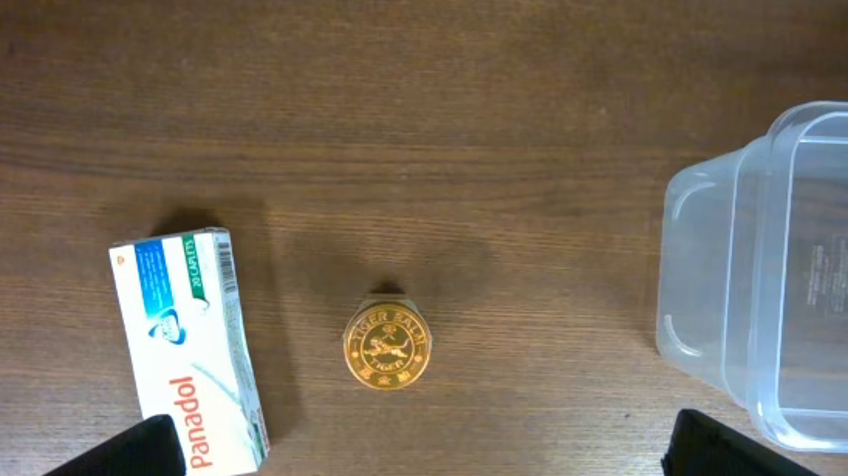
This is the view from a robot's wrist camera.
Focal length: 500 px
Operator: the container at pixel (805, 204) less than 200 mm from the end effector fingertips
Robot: No.
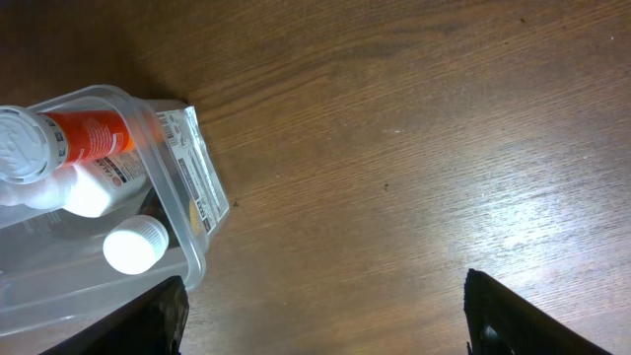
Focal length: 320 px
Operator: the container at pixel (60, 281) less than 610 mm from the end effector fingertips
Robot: Yes.
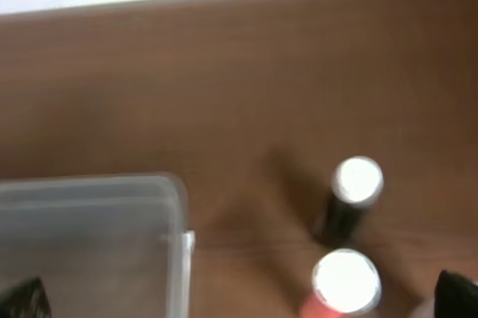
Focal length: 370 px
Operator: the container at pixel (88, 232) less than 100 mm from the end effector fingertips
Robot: No.
